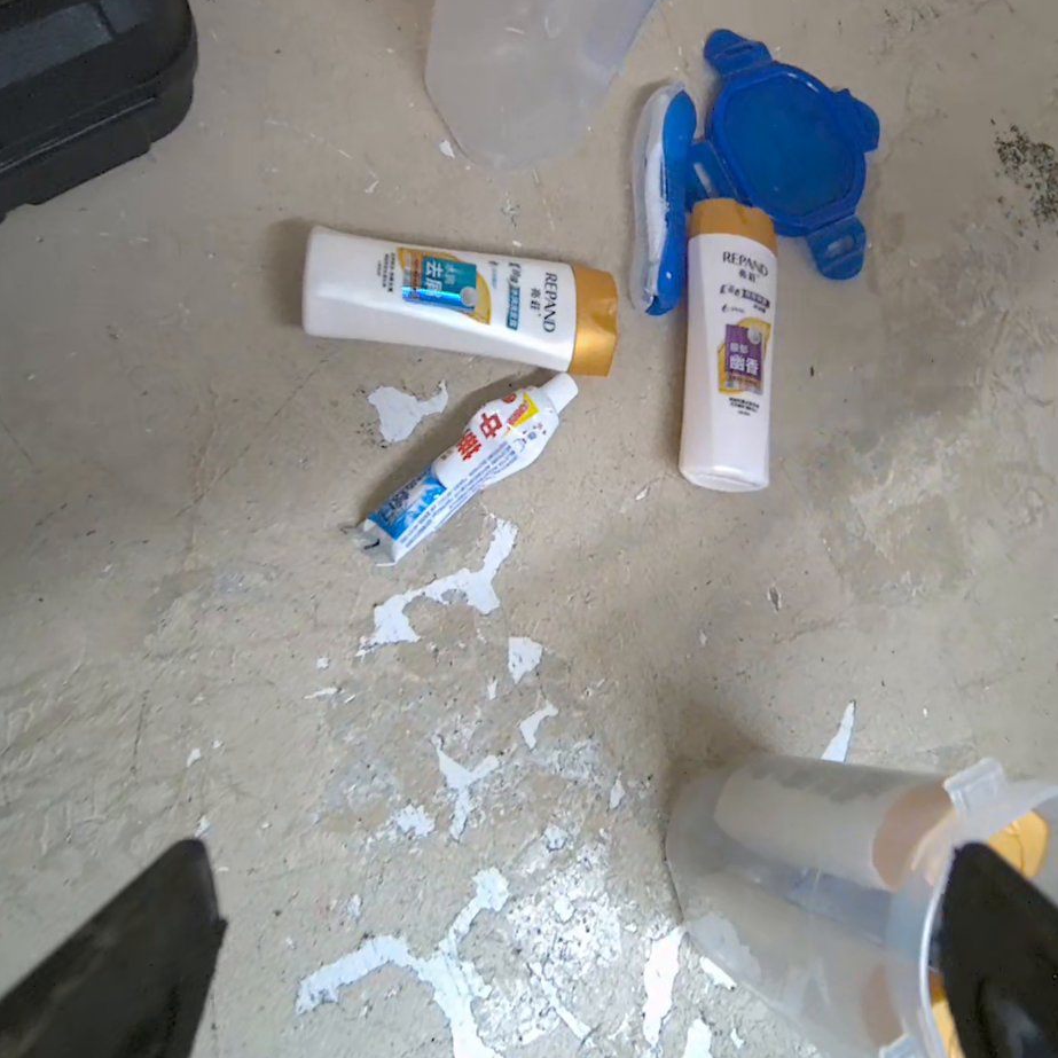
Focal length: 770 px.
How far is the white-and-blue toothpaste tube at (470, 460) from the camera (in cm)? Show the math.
Actual size: about 9.8 cm
Opposite edges: (359, 542), (575, 384)
Size in pixels = sqrt((575 - 359)^2 + (542 - 384)^2) = 268 px
Distance = focal length * actual size / size in pixels = 770 * 9.8 / 268 = 28.2 cm
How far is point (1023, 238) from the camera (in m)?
0.43
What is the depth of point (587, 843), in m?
0.28
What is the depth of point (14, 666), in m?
0.24
